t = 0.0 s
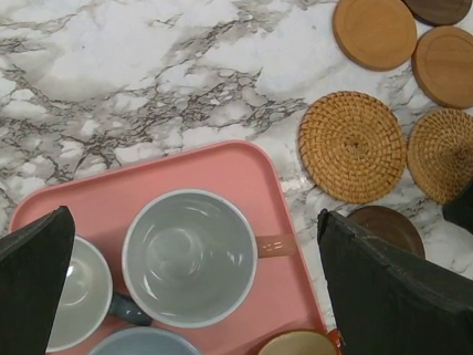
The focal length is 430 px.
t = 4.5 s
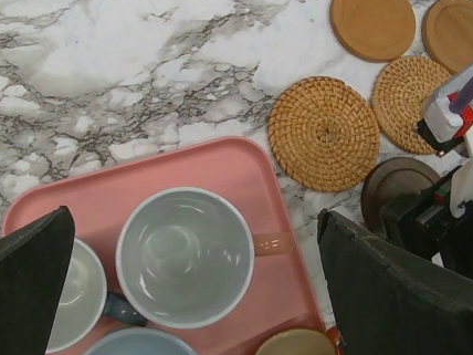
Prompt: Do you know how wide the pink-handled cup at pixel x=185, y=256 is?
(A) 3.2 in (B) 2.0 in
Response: (A) 3.2 in

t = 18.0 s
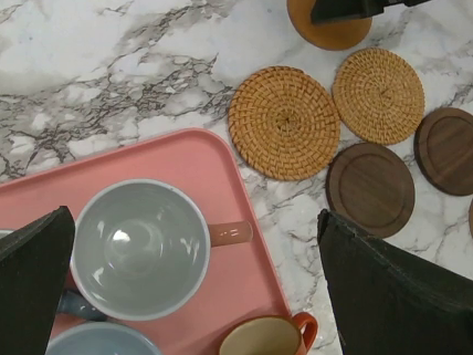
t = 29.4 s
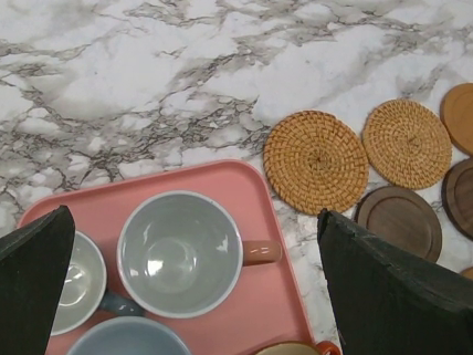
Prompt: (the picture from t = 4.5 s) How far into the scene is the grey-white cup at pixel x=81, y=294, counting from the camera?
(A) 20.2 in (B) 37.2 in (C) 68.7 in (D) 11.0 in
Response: (D) 11.0 in

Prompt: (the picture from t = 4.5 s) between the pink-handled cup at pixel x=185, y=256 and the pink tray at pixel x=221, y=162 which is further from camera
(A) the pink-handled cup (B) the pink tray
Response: (B) the pink tray

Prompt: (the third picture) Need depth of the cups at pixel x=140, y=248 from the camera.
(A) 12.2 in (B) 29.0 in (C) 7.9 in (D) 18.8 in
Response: (A) 12.2 in

